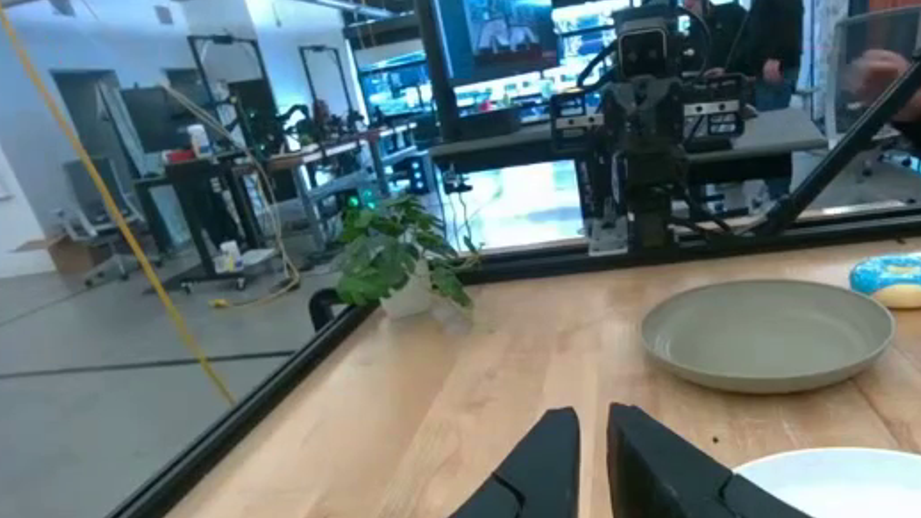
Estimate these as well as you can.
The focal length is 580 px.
Prompt: what's the forward distance to the white plate located at (x=889, y=497) from the fingertips along the gripper's axis
In centimeters, please. Roughly is fine.
Response: 16 cm or so.

Prompt: Lining up with the white plate located at (x=889, y=497) — what's the left/right and up/down move for the gripper? In centimeters, please. Roughly is fine.
Response: The move is 18 cm right and 14 cm down.

